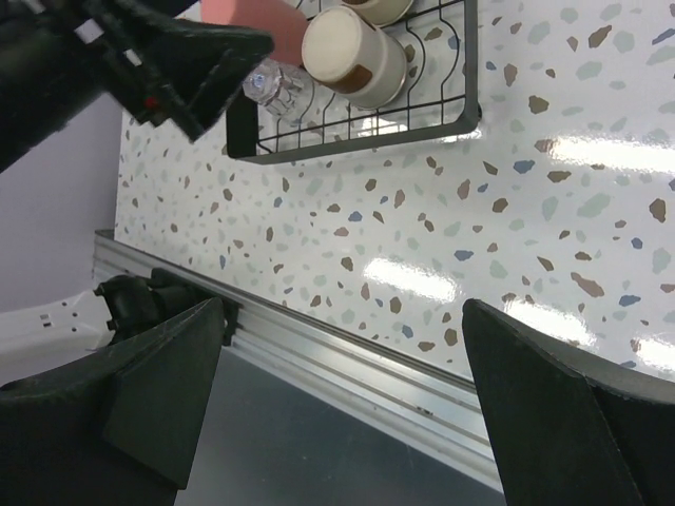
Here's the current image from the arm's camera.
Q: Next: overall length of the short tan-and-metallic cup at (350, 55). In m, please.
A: Roughly 0.105 meters.
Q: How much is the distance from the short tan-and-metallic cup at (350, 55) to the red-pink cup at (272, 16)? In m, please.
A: Roughly 0.137 meters.
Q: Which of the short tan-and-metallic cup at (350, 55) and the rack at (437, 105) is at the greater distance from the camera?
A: The rack.
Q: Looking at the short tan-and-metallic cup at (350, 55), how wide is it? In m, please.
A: Roughly 0.063 meters.
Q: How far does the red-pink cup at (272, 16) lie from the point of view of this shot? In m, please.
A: Roughly 0.431 meters.
